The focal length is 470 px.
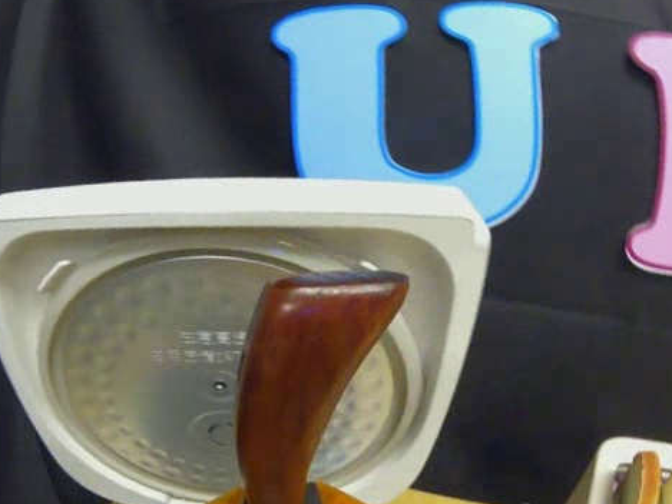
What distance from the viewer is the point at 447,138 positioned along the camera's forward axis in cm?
48.5

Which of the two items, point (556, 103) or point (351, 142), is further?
point (351, 142)

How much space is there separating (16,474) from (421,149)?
99.2 cm

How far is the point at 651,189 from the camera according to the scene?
0.408 meters

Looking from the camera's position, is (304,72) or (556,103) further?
(304,72)

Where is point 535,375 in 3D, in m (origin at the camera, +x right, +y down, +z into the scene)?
(0.239, 0.160, 0.486)

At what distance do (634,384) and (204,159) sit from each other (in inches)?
23.95

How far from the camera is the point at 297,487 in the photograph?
0.336 ft

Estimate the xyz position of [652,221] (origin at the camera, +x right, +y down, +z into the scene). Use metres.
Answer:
(0.350, -0.043, 0.414)

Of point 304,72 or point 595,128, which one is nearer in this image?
point 595,128

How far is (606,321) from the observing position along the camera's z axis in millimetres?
448

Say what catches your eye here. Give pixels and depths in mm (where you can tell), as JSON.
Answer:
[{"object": "spoon handle", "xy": [298, 381], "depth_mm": 92}, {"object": "lid", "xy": [105, 352]}]

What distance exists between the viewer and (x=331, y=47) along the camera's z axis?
486 mm

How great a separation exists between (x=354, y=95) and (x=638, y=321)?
1.424 feet

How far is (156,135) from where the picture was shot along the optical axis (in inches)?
20.99

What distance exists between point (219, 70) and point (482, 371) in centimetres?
51.7

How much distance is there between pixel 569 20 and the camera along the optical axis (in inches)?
15.98

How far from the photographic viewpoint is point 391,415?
0.692 feet
